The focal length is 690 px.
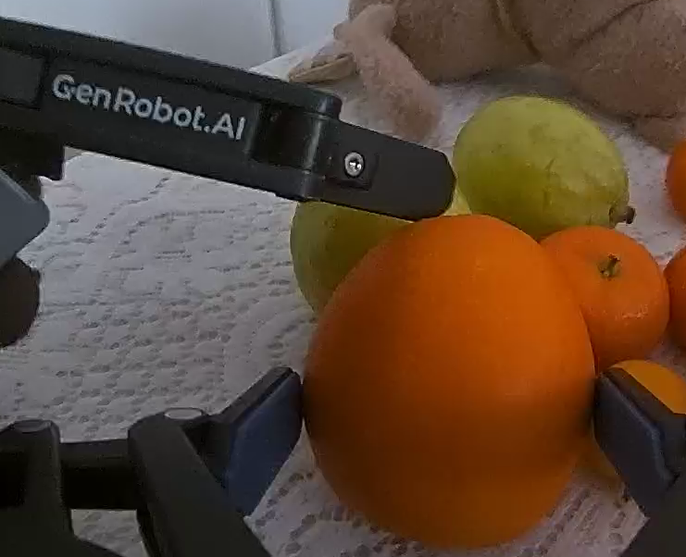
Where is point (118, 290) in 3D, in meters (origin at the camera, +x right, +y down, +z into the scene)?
(-0.089, 0.006, 0.264)

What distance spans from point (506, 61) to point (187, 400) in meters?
0.252

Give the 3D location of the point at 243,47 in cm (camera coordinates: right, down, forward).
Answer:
(-10.6, -23.0, 66.8)

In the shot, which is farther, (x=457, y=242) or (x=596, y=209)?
(x=596, y=209)

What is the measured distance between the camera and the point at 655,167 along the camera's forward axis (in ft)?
0.967

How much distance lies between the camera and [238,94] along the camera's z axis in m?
0.102

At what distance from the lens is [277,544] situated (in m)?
0.174

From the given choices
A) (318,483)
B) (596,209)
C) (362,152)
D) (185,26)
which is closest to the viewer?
(362,152)

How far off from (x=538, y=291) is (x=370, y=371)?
32 mm

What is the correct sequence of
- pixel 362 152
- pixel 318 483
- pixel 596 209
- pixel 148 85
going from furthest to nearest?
1. pixel 596 209
2. pixel 318 483
3. pixel 362 152
4. pixel 148 85

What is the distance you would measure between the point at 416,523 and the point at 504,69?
318 mm

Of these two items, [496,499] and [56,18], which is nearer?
[496,499]

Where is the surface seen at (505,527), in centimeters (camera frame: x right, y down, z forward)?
(2.9, 4.7, 12.1)

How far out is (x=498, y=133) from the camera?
9.70 inches

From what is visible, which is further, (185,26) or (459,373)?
(185,26)

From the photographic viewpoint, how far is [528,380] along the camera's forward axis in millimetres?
111

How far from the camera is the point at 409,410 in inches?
4.42

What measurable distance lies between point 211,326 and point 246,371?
0.028m

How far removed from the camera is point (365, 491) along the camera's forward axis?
0.122 meters

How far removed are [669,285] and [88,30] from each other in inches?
20.36

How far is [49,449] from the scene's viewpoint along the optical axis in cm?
8.3

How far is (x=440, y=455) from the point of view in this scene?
0.113 m

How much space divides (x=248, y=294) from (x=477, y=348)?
0.506 ft
